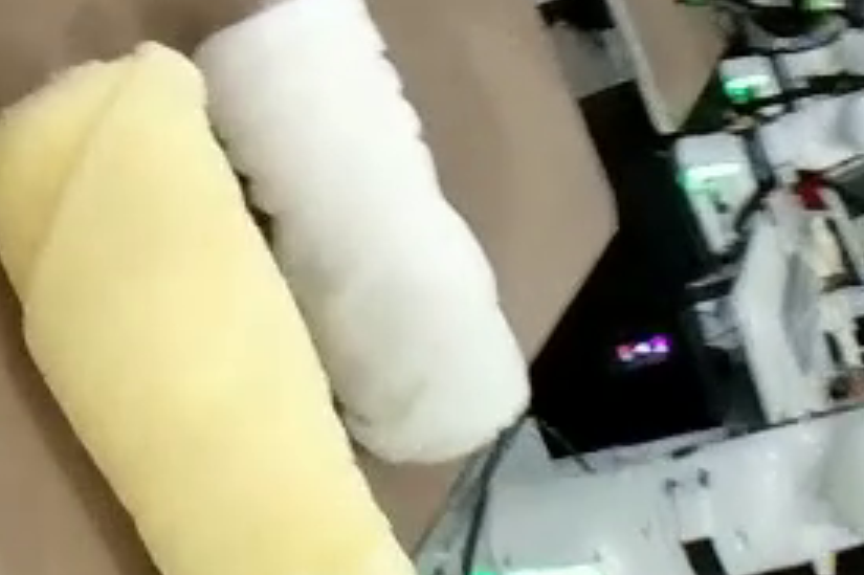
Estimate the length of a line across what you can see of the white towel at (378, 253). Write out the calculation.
Actual size ≈ 21.2 cm
Edge pixels: (268, 2), (466, 454)
Apparent size = √((466 − 268)² + (454 − 2)²) = 493 px
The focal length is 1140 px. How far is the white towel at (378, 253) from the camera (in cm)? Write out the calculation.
Depth = focal length × actual size / apparent size = 1140 × 21.2 / 493 = 49.0 cm
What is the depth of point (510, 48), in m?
0.857
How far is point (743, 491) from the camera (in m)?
0.863
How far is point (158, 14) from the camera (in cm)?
45.5
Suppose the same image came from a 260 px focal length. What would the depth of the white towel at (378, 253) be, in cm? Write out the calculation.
Depth = focal length × actual size / apparent size = 260 × 21.2 / 493 = 11.2 cm
